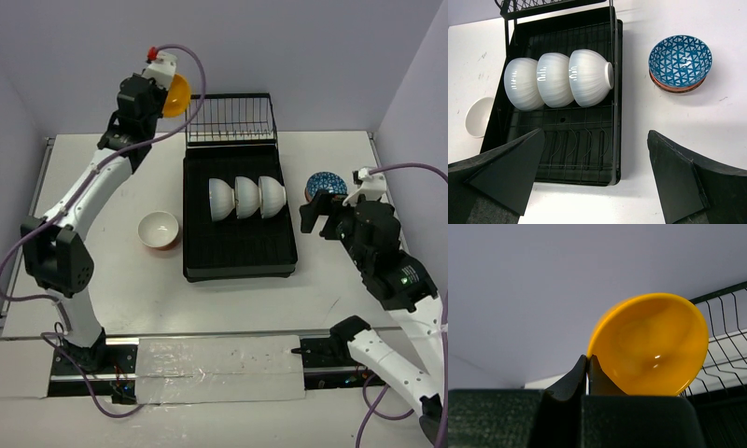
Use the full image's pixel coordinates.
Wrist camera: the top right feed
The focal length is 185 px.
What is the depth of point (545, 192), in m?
0.430
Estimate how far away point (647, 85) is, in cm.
45.9
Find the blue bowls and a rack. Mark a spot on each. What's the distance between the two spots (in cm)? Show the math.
Blue bowls: pixel (680, 61), depth ≈ 41.0 cm
Rack: pixel (569, 154), depth ≈ 40.9 cm
Gap across the image ≈ 32.2 cm
Depth gap = 41.0 - 40.9 = 0.1 cm
Total distance = sqrt(gap across the image^2 + depth gap^2) = sqrt(32.2^2 + 0.1^2) = 32.2 cm
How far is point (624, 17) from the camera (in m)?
0.547
